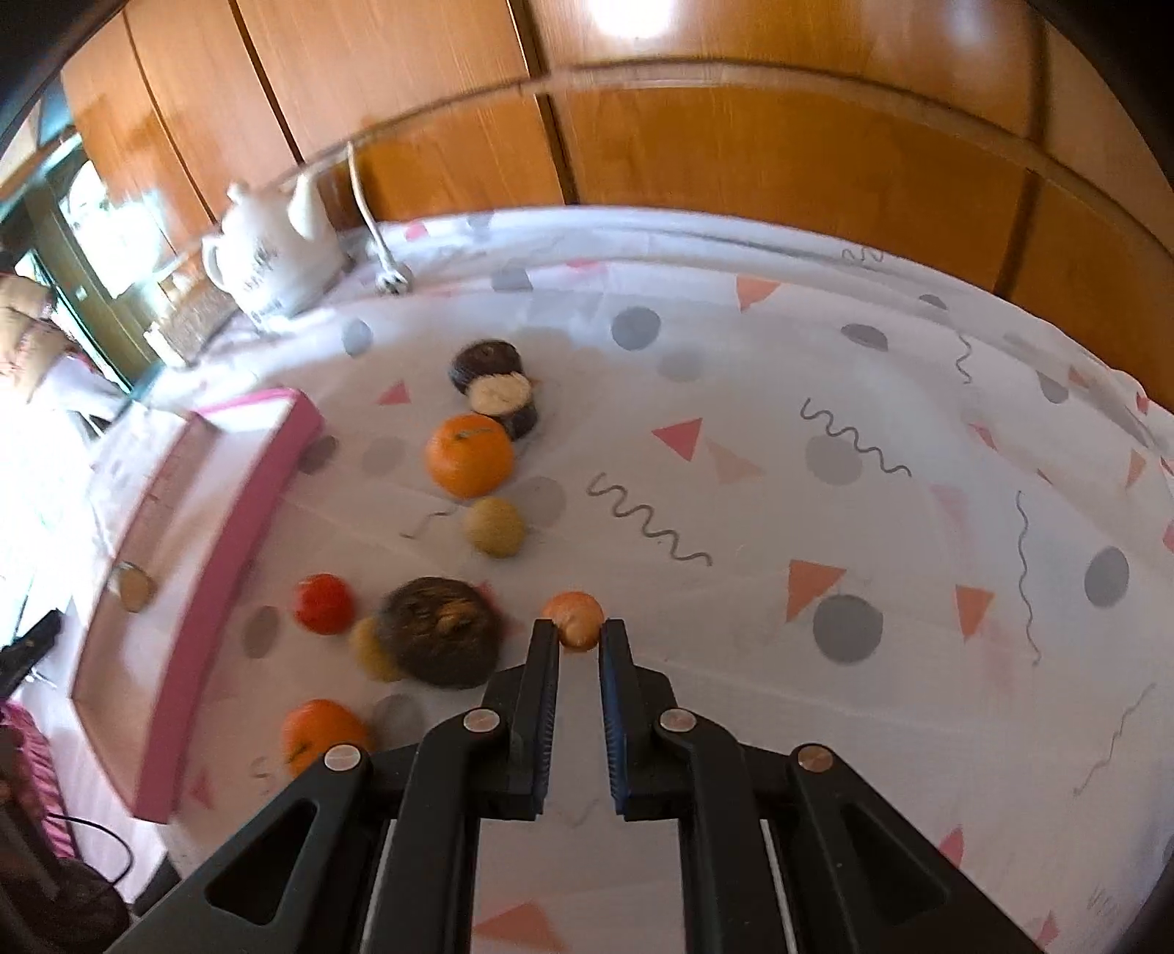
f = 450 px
If the pink-edged tray seen at column 243, row 507 were picked up and set down at the tan round fruit seen at column 496, row 527, which way would it have moved across the image: left or right? Right
does moving the pink-edged tray seen at column 243, row 507 to the small carrot mean bringing it closer to the camera or farther from the camera? Closer
Which horizontal direction does the red tomato seen at column 323, row 602 take toward the small carrot in this image, right or left? Right
Hey, how would you shift the small yellowish fruit seen at column 371, row 650 so it ends up where the orange seen at column 320, row 734 is? Use the camera's left/right, up/down and forward/back. 0.5 inches left, 1.1 inches down, 1.2 inches back
in the photo, does the pink-edged tray seen at column 243, row 507 have to go down or up to get to the orange seen at column 320, row 734? Down
Relative position in the image: is the pink-edged tray seen at column 243, row 507 right or left of the dark brown round fruit seen at column 441, row 641? Left
Does the tan round fruit seen at column 496, row 527 need to move down or up in the image so that it reaches the orange seen at column 320, row 734? Down
